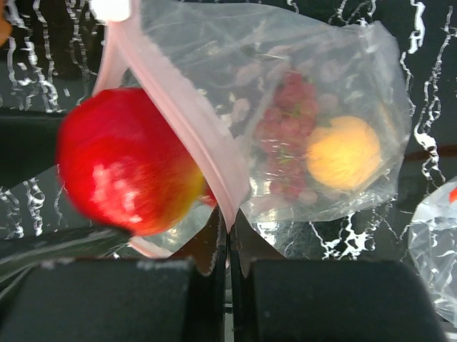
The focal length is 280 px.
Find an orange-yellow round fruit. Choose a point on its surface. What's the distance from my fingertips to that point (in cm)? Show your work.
Where the fingertips would meet: at (228, 210), depth ≈ 14.9 cm
Orange-yellow round fruit: at (343, 152), depth ≈ 33.2 cm
Forward = object depth − fingertip depth = 33.2 − 14.9 = 18.3 cm
Right of the fingertips ≈ 13.6 cm
Down from the fingertips ≈ -4.5 cm
Distance = √(forward² + right² + down²) = √(18.3² + 13.6² + (-4.5)²) = 23.2 cm
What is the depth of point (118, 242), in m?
0.129
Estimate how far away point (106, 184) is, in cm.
11.5
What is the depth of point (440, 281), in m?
0.368
